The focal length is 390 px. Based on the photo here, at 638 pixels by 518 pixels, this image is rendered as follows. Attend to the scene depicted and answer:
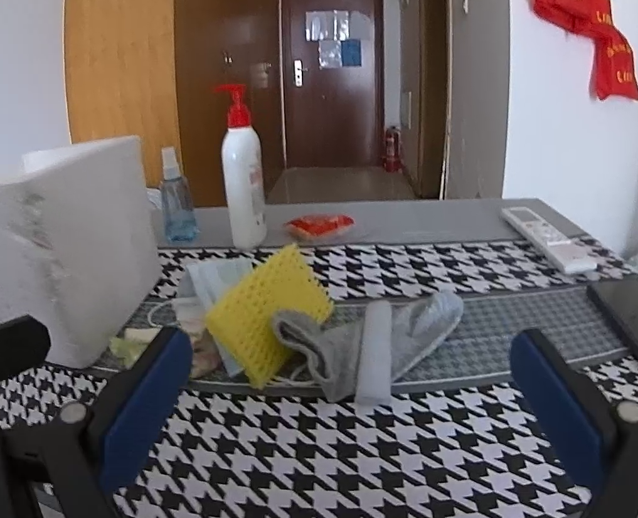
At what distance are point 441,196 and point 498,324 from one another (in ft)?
6.555

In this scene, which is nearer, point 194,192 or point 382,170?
point 194,192

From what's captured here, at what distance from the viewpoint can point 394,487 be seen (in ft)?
0.601

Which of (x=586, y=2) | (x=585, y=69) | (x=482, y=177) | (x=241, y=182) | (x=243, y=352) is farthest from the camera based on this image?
(x=482, y=177)

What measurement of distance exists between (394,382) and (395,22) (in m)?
3.889

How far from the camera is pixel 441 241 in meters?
0.464

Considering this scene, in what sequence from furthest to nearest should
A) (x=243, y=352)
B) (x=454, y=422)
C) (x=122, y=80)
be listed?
(x=122, y=80)
(x=243, y=352)
(x=454, y=422)

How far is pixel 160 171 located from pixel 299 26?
269.8cm

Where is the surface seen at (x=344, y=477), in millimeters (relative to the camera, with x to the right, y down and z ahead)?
(12, 125, 193)

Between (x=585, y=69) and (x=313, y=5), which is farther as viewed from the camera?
(x=313, y=5)

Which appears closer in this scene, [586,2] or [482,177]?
[586,2]

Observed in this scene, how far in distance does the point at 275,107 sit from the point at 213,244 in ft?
10.599

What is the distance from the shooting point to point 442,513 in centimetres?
16.3

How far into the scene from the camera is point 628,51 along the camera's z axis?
930 mm

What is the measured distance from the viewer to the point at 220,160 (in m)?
1.930

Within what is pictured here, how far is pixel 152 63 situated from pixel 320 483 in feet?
5.134

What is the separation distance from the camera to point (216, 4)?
162.3cm

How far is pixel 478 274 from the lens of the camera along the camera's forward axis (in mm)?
386

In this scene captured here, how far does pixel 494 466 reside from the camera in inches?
7.24

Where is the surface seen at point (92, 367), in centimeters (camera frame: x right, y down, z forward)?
(-19.2, 9.5, 27.6)

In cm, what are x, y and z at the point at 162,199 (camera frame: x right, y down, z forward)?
(-21.0, -7.6, 48.1)

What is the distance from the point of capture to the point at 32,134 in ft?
3.851

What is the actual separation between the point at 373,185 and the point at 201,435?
324.7 centimetres
